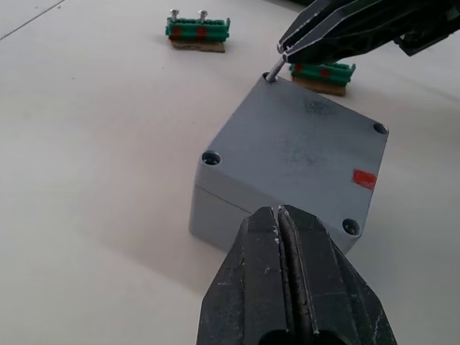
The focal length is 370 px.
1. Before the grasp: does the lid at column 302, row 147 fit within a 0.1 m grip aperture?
Yes.
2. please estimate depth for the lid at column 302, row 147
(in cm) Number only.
16.8
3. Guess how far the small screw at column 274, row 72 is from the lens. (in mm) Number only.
189
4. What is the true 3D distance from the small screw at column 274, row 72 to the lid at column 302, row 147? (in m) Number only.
0.047
